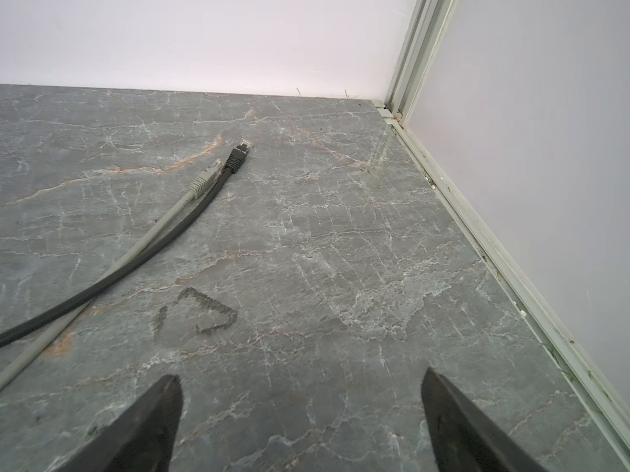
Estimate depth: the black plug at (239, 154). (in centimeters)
27.4 centimeters.
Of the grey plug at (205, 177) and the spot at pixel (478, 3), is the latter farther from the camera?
Yes.
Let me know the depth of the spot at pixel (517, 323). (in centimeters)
21.8 centimeters.
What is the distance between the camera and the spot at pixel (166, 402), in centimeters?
8.4 centimeters.
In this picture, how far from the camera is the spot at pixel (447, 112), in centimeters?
38.9 centimeters.
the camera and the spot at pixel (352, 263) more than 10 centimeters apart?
Yes.
